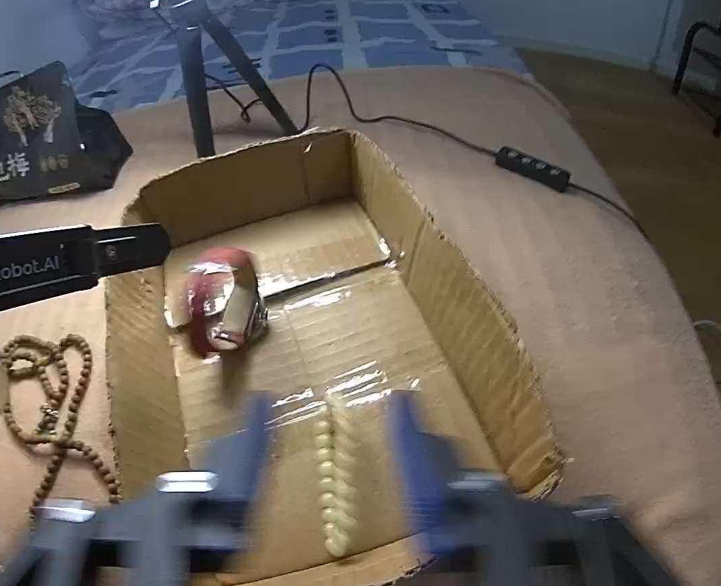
Camera-to-point [162, 392] range?
Answer: approx. 8 inches
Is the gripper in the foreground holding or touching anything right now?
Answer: Nothing that can be seen
camera-to-box near [233, 163] minus camera-to-spot near [226, 305]?
Answer: approx. 2 inches
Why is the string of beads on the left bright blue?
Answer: The string of beads on the left is actually brown, not bright blue.
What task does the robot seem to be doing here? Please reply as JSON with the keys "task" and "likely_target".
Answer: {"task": "reaching into an open container, probably to pick something up", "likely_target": "pale yellow twisted or segmented item"}
